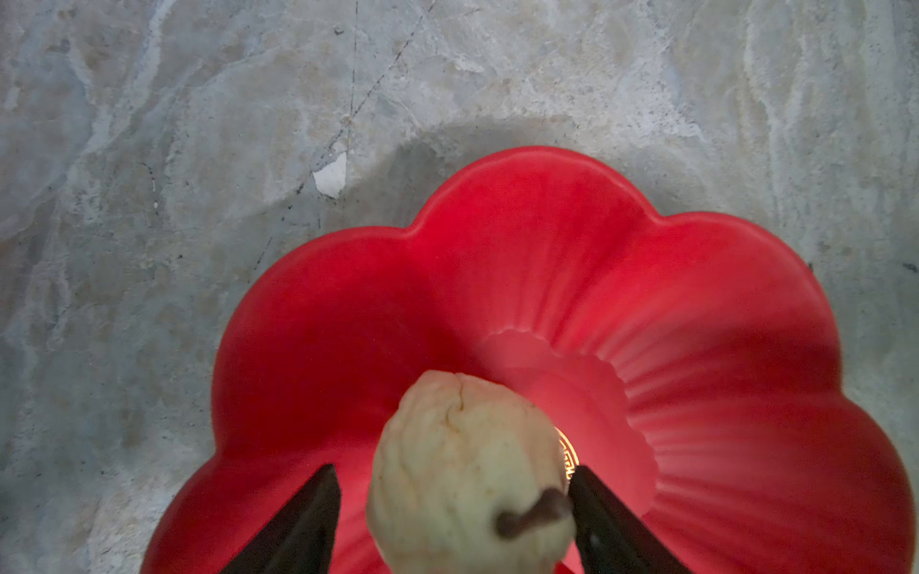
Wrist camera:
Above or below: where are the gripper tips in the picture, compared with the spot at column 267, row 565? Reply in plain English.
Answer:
The gripper tips appear above the spot at column 267, row 565 in the picture.
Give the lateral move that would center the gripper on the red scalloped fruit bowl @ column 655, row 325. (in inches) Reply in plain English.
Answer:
The side-to-side move that centers the gripper on the red scalloped fruit bowl @ column 655, row 325 is 3.5 inches right.
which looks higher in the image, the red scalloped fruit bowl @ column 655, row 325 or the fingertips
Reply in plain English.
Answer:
In the image, the red scalloped fruit bowl @ column 655, row 325 appears higher than the fingertips.
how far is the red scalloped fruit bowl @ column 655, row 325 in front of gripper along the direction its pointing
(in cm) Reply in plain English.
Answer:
The forward distance from the fingertips along the gripper's pointing direction to the red scalloped fruit bowl @ column 655, row 325 is 5.9 centimeters.
